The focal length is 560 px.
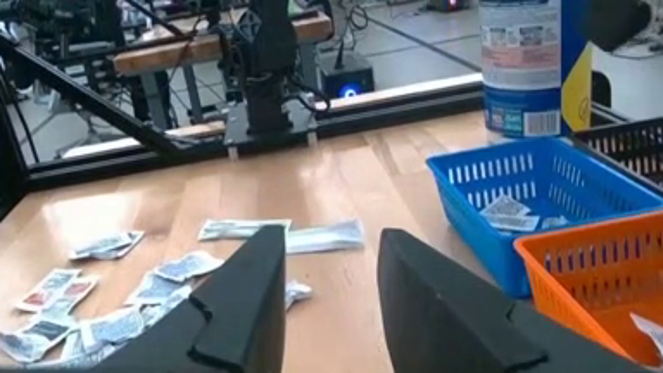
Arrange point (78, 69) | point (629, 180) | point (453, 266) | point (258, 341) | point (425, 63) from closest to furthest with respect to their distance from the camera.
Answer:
point (258, 341) → point (453, 266) → point (629, 180) → point (78, 69) → point (425, 63)

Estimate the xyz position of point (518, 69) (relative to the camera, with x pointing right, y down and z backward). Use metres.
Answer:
(0.185, -0.117, -0.573)

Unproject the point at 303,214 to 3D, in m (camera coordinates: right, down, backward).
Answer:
(-0.030, 0.029, -0.567)

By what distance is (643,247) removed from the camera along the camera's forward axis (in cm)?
38.2

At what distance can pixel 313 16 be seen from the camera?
1.705m

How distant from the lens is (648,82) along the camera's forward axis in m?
2.926

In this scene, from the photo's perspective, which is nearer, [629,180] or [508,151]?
[629,180]

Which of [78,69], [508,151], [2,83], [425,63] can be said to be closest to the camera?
[508,151]

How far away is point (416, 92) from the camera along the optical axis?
2.622 ft

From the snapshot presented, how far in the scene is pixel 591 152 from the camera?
50.9cm

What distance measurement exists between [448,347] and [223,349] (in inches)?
1.20

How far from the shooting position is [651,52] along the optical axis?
3.286m

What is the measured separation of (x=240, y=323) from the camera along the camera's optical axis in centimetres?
6.6

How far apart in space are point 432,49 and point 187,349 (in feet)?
12.030

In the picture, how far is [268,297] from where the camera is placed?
0.076m

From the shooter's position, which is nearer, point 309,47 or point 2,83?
point 2,83

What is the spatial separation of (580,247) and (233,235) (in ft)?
1.003

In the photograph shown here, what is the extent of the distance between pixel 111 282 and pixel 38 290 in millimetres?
65

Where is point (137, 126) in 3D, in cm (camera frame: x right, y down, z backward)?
(-26.0, -7.9, -72.4)

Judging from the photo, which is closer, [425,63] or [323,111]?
[323,111]

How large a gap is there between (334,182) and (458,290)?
1.803 ft

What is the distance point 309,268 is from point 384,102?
14.93 inches

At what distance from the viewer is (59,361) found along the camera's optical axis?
39.0cm
